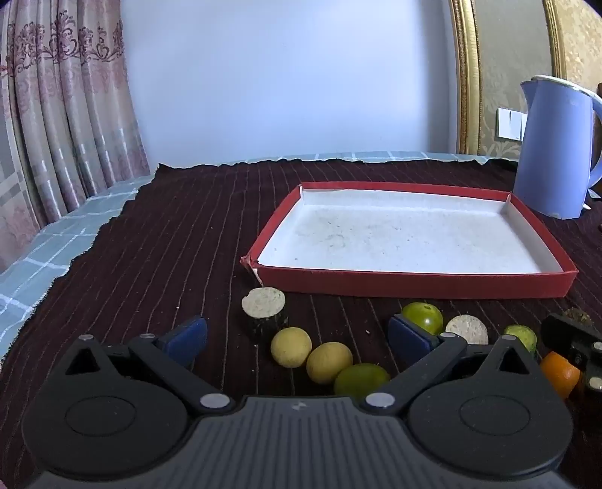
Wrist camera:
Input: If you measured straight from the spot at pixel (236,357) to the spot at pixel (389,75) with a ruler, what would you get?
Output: 86.6 centimeters.
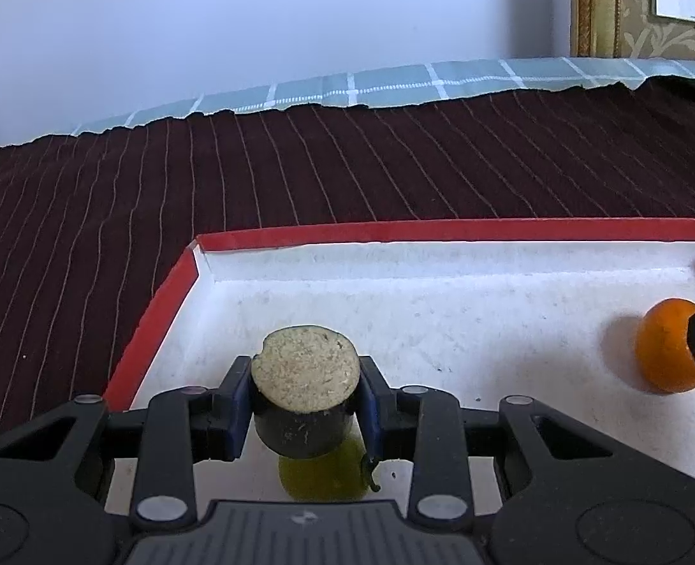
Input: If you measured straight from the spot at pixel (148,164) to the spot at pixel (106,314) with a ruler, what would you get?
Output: 18.7 centimeters.
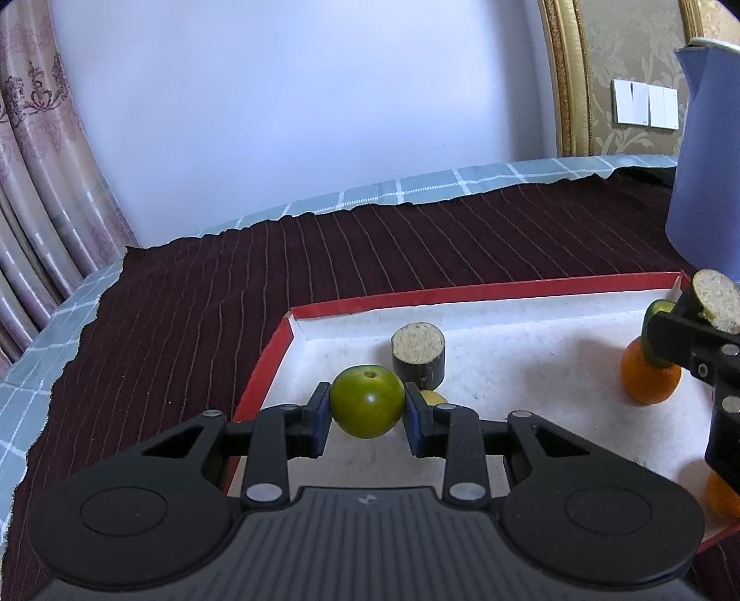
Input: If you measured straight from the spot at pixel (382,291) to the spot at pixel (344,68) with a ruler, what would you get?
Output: 56.0 centimeters.
